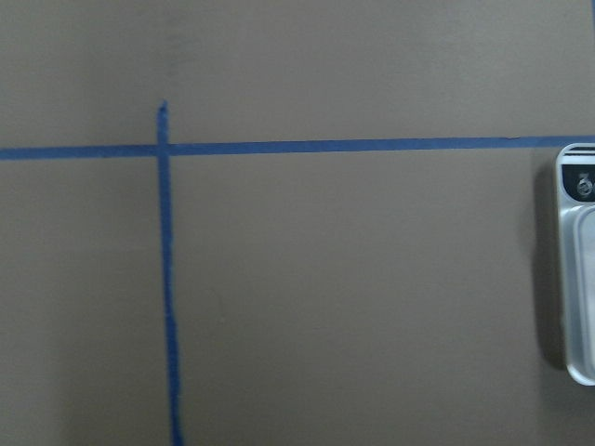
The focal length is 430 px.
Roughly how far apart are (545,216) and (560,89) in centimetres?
11.6

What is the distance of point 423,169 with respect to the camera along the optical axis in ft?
1.238

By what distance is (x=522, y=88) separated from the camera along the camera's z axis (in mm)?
386

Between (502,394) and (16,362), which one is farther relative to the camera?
(502,394)

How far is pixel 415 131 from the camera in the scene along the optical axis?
0.378 m

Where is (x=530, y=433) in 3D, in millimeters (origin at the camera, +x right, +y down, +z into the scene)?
(201, 180, 372)

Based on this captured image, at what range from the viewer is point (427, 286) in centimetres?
37.3

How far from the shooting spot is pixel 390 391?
14.44 inches

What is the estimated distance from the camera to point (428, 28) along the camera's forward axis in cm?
38.3

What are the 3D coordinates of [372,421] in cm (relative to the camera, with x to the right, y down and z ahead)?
(6.3, 16.5, 36.5)

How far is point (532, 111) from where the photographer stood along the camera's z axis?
15.18 inches

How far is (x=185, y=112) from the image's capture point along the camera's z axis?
367mm

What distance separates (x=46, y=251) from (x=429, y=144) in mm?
336

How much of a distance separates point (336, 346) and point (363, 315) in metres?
0.035

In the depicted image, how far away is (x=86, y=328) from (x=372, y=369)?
23.9 cm

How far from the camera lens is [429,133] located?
1.244ft

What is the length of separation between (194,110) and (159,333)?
18.9 centimetres

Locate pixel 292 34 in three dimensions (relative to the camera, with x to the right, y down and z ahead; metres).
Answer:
(-0.005, -0.166, 0.375)

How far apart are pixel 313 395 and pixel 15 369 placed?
0.245m

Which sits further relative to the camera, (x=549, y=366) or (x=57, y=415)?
(x=549, y=366)
